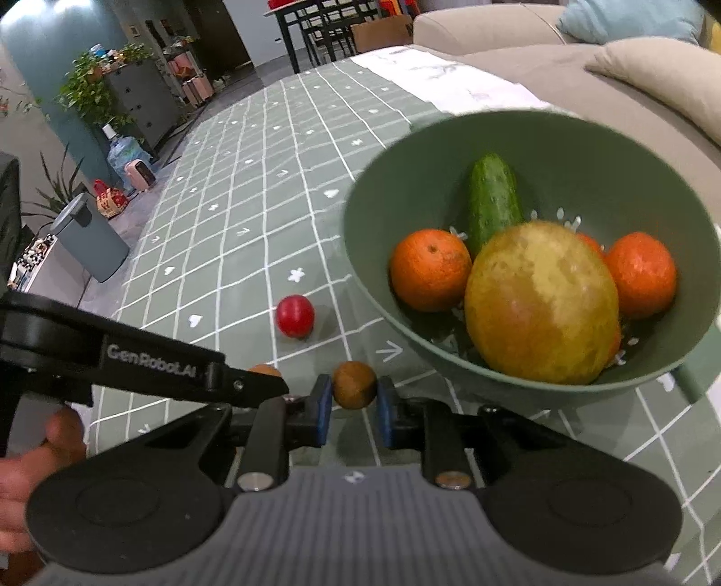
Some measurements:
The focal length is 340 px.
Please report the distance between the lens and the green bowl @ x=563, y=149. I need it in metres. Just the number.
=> 0.181
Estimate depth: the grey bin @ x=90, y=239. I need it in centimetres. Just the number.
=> 115.4
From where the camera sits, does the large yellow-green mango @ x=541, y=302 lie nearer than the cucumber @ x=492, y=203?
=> Yes
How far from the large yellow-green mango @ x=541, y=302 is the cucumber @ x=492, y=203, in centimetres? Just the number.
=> 10.6
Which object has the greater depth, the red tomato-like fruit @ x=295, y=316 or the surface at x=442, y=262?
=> red tomato-like fruit @ x=295, y=316
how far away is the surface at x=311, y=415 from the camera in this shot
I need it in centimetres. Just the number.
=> 9.2
